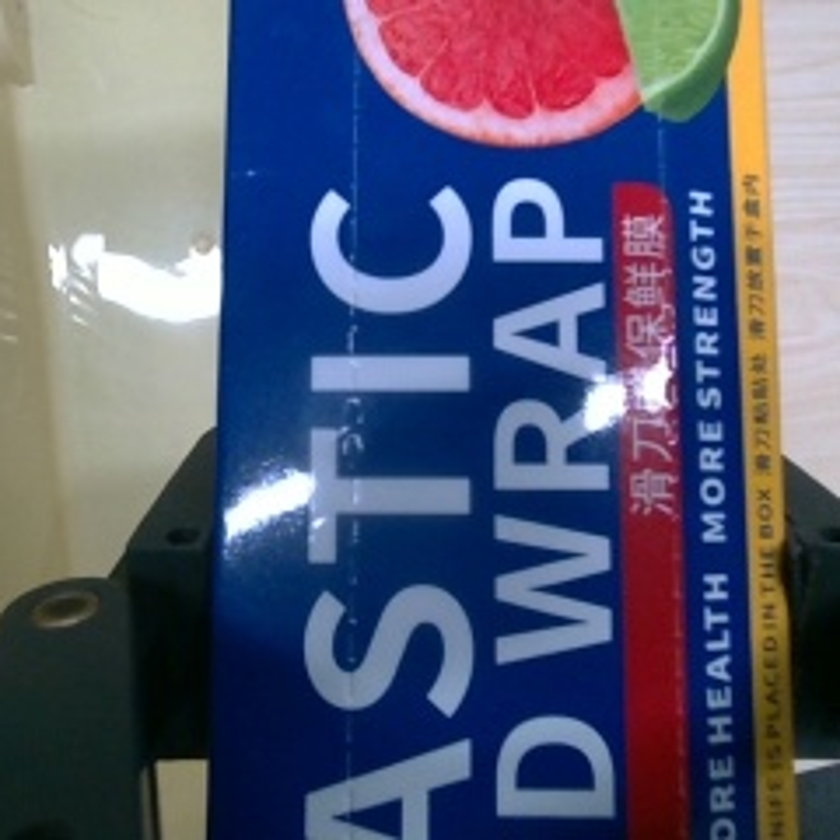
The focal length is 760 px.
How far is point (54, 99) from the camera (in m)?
0.31
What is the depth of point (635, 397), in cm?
7.3
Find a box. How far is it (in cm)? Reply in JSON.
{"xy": [502, 610], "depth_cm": 7.1}
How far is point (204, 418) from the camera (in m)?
0.33
